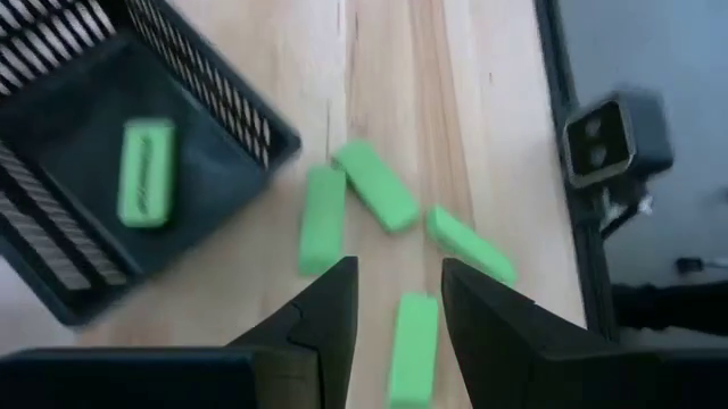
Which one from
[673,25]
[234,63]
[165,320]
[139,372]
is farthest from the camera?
[673,25]

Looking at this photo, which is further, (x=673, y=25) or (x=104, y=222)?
(x=673, y=25)

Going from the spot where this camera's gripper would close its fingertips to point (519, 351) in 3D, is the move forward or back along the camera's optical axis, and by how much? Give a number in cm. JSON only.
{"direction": "back", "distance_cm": 4.7}

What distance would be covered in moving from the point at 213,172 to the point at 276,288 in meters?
0.074

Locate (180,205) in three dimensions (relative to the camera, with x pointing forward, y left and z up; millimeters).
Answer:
(198, 101, 2)

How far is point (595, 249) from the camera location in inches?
8.98

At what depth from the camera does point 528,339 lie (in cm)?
6.1

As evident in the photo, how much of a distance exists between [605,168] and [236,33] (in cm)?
23.3

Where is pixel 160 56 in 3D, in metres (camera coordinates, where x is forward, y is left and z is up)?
(0.207, 0.117, 0.086)

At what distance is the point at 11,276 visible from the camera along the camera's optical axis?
0.588 feet

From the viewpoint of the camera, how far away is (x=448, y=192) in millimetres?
224

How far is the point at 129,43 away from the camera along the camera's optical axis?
21.3 cm

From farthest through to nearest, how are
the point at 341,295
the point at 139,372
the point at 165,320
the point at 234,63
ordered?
1. the point at 234,63
2. the point at 165,320
3. the point at 341,295
4. the point at 139,372

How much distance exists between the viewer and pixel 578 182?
220 mm

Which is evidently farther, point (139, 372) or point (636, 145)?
point (636, 145)

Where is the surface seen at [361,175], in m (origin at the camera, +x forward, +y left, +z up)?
(0.208, 0.003, 0.018)

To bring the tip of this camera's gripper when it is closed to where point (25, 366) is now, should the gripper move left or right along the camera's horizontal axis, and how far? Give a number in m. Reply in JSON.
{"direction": "left", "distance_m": 0.043}

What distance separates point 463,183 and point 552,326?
168 mm

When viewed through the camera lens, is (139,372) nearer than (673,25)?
Yes

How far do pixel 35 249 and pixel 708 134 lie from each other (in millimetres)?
1891

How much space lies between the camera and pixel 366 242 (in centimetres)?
21.0

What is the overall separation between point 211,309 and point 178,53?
13.3cm

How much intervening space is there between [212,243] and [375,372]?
11.1 centimetres

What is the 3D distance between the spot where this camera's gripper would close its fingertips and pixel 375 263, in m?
0.099

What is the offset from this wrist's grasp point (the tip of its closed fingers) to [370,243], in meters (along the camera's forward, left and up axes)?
(0.100, 0.008, -0.001)

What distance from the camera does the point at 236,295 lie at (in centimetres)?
19.3

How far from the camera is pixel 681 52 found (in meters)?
1.442
